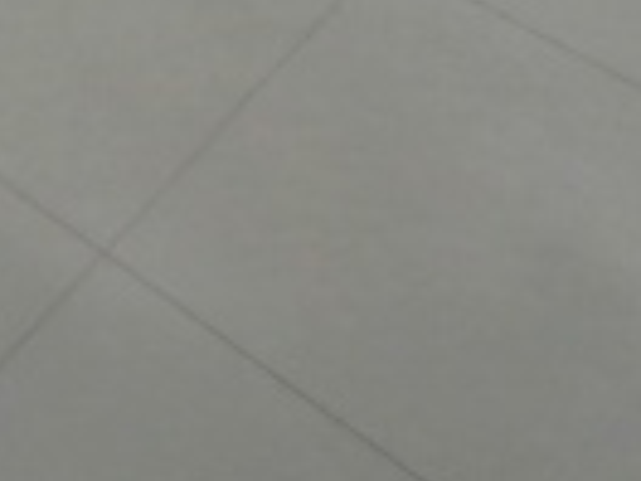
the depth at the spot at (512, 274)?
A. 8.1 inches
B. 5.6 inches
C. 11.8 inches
A. 8.1 inches
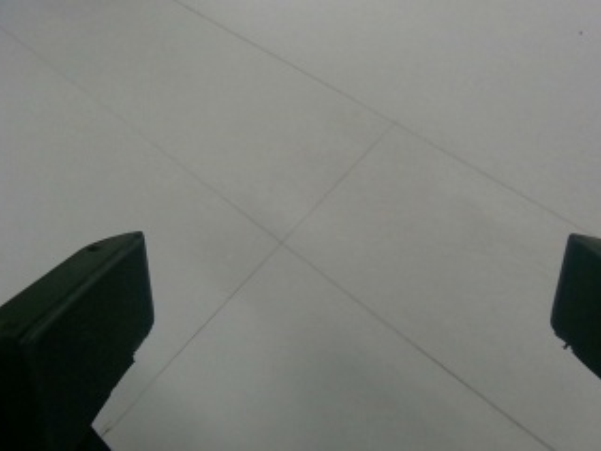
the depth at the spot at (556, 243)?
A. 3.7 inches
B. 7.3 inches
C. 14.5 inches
B. 7.3 inches
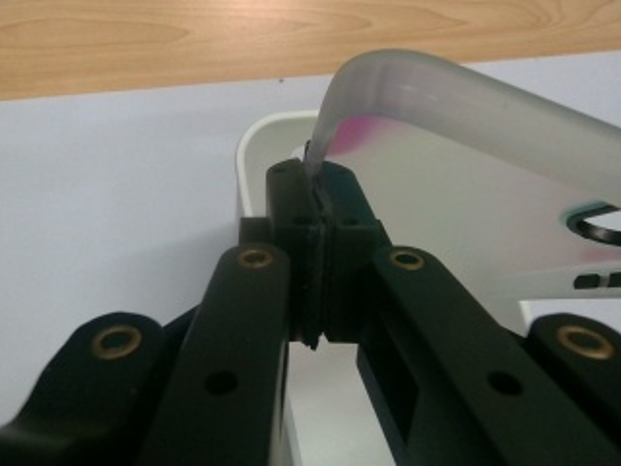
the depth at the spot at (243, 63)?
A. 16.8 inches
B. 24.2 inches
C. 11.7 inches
C. 11.7 inches
